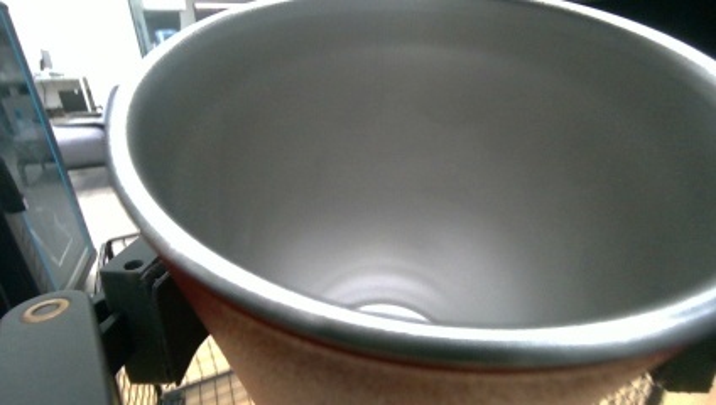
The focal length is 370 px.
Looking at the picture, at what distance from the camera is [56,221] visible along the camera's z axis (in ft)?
4.585

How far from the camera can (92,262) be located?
1658mm

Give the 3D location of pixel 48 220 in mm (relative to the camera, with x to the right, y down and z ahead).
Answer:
(-1137, 64, 1332)

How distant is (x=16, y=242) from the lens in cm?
107.0

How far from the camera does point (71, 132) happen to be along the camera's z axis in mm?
2580

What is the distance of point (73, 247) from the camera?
1.508 meters

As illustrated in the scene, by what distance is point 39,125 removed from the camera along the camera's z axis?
4.499 feet

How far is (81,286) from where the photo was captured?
1.520m

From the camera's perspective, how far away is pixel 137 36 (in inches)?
147.35

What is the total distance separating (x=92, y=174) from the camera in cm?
303.3

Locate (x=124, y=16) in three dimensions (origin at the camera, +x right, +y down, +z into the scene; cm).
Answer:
(-232.7, -185.9, 361.1)

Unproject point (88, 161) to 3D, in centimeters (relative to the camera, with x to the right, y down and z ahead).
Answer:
(-196.5, -30.4, 265.0)
